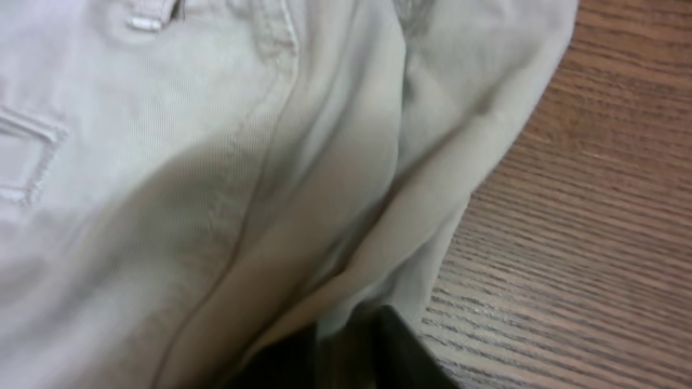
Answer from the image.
Question: Is the cloth at pixel <255, 142> still farther away than 70 millimeters along the line the tool tip is pointing? True or false?
Answer: False

Question: For the tool to point directly at the cloth at pixel <255, 142>, does it move up or down in the camera picture?
Answer: Up

Question: In which lateral direction, left or right, does the cloth at pixel <255, 142> sit relative to the gripper?
Answer: Left

